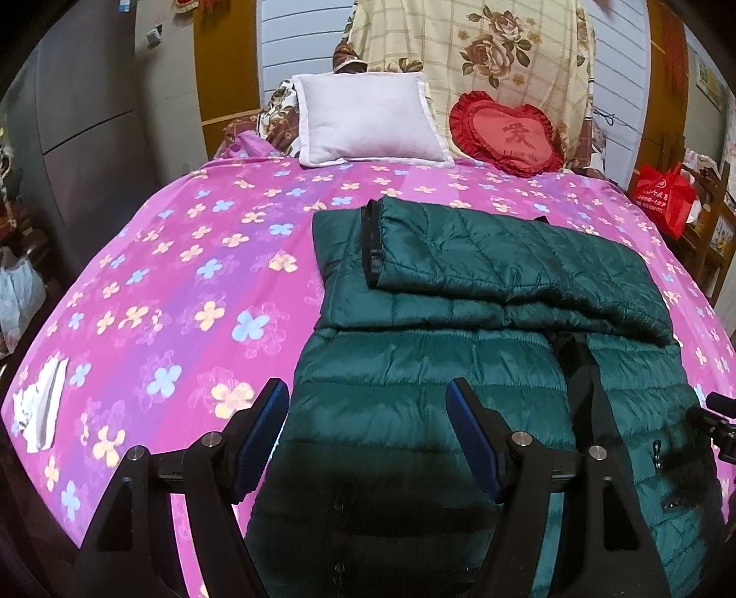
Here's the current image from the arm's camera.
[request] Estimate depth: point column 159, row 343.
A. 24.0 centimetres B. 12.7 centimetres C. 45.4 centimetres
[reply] A
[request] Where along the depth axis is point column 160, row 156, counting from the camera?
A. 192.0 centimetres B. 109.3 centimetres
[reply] B
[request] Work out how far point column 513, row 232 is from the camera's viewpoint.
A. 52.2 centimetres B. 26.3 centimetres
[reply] B
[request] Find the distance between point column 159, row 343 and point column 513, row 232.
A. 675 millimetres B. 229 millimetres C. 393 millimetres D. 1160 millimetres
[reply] C
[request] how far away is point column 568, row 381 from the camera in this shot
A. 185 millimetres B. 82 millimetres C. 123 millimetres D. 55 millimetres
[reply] A
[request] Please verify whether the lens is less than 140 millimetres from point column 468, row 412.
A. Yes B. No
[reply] A
